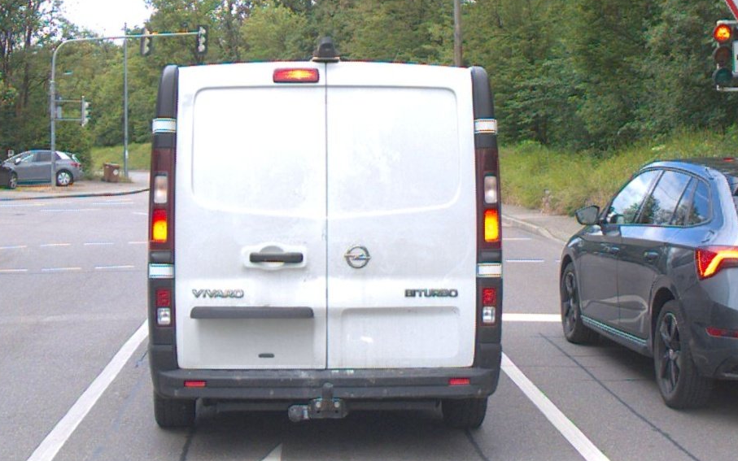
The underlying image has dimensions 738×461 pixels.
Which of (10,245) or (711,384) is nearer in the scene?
(711,384)

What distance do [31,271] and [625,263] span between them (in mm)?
10050

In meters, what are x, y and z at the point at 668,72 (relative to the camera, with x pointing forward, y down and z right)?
(29.14, -3.34, 6.63)

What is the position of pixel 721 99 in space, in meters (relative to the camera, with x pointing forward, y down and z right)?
(30.09, -2.85, 8.02)

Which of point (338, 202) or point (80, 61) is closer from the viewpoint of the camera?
point (338, 202)

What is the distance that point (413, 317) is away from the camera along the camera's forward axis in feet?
21.7

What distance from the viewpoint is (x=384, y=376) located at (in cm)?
655

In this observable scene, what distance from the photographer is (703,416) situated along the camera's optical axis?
7814 mm

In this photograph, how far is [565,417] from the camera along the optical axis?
773 cm

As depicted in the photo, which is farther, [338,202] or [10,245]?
[10,245]

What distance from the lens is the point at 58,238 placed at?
2261cm

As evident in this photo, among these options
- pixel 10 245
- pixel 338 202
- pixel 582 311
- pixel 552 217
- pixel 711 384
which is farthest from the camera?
pixel 552 217

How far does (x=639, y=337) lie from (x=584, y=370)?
0.46 meters

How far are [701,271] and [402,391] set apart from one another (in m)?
2.27

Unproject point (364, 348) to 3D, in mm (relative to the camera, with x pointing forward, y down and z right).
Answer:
(6609, 557, -26)

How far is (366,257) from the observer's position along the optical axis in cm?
654

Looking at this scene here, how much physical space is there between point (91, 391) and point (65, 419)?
0.87 meters

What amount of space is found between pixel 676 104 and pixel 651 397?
76.6 feet

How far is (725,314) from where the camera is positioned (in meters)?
7.47

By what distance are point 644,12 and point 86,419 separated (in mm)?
29035

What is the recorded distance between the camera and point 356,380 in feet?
21.5

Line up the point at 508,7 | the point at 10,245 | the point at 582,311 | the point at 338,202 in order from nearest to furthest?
the point at 338,202 → the point at 582,311 → the point at 10,245 → the point at 508,7

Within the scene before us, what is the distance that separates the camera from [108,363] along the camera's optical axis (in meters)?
9.47
